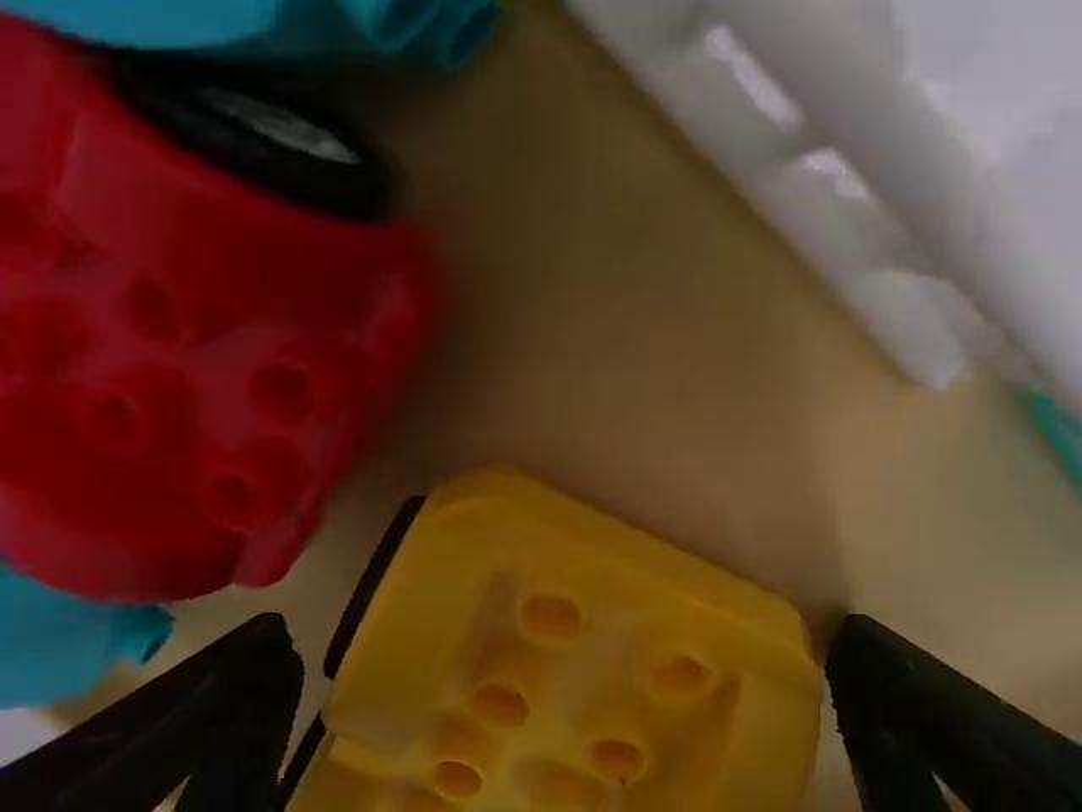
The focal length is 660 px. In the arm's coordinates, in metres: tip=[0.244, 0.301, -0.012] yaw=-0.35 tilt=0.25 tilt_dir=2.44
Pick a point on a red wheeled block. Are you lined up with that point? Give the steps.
Red wheeled block: at (171, 374)
Going straight down, the gripper lands at: (558, 652)
Gap right in the image ~ -0.045 m
Gap up in the image ~ 0.042 m
Image right, in the arm's axes = (cos(yaw), sin(yaw)) = (cos(-0.35), sin(-0.35)) = (0.939, -0.343)
Image up, in the arm's axes = (-sin(yaw), cos(yaw)) = (0.343, 0.939)
Move = gap right * image right + gap up * image up = -0.045 * (0.939, -0.343) + 0.042 * (0.343, 0.939) = (-0.028, 0.055) m
New position = tip + move = (0.244, 0.301) + (-0.028, 0.055) = (0.216, 0.356) m
Length of the move = sqrt((-0.028)**2 + 0.055**2) = 0.062 m
Lined up (within 0.02 m)? 0.062 >= 0.02, so no
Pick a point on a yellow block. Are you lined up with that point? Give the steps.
Yellow block: at (558, 618)
Going straight down, the gripper lands at: (558, 652)
Gap right in the image ~ 0.002 m
Gap up in the image ~ 0.012 m
Image right, in the arm's axes = (cos(yaw), sin(yaw)) = (cos(-0.35), sin(-0.35)) = (0.939, -0.343)
Image up, in the arm's axes = (-sin(yaw), cos(yaw)) = (0.343, 0.939)
Move = gap right * image right + gap up * image up = 0.002 * (0.939, -0.343) + 0.012 * (0.343, 0.939) = (0.006, 0.011) m
New position = tip + move = (0.244, 0.301) + (0.006, 0.011) = (0.250, 0.312) m
Length of the move = sqrt(0.006**2 + 0.011**2) = 0.013 m
Lined up (within 0.02 m)? 0.013 < 0.02, so yes
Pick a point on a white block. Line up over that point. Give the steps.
White block: at (770, 127)
Going straight down, the gripper lands at: (558, 652)
Gap right in the image ~ 0.022 m
Gap up in the image ~ 0.070 m
Image right, in the arm's axes = (cos(yaw), sin(yaw)) = (cos(-0.35), sin(-0.35)) = (0.939, -0.343)
Image up, in the arm's axes = (-sin(yaw), cos(yaw)) = (0.343, 0.939)
Move = gap right * image right + gap up * image up = 0.022 * (0.939, -0.343) + 0.070 * (0.343, 0.939) = (0.045, 0.058) m
New position = tip + move = (0.244, 0.301) + (0.045, 0.058) = (0.289, 0.359) m
Length of the move = sqrt(0.045**2 + 0.058**2) = 0.073 m
Lined up already (within 0.02 m)? 0.073 >= 0.02, so no
